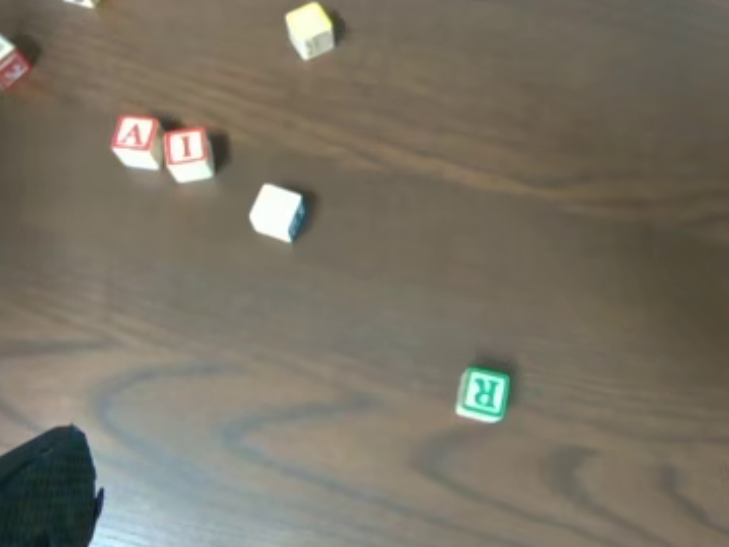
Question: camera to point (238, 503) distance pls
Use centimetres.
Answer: Point (238, 503) sits about 46.4cm away.

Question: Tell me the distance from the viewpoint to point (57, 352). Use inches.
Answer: It's about 19.6in away.

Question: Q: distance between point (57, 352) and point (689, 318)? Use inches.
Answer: Approximately 18.6in.

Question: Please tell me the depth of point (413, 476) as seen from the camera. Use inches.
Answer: Depth: 18.3in.

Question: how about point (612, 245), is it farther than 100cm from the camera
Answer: no

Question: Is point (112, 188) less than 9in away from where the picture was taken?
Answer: no

